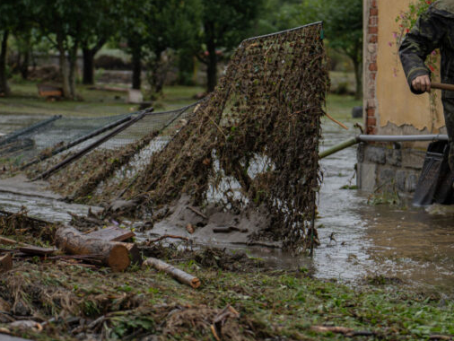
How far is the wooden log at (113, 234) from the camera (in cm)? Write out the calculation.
Opposite edges: (86, 234), (133, 237)
True size ≈ 30.6 cm
Apparent size = √((133 - 86)² + (237 - 234)²) = 47 px
Focal length ≈ 860 px
Depth = focal length · true size / apparent size = 860 · 30.6 / 47 = 559.9 cm
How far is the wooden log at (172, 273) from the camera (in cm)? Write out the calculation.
Opposite edges: (145, 258), (200, 285)
True size ≈ 36.0 cm
Apparent size = √((200 - 145)² + (285 - 258)²) = 61 px
Depth = focal length · true size / apparent size = 860 · 36.0 / 61 = 507.5 cm
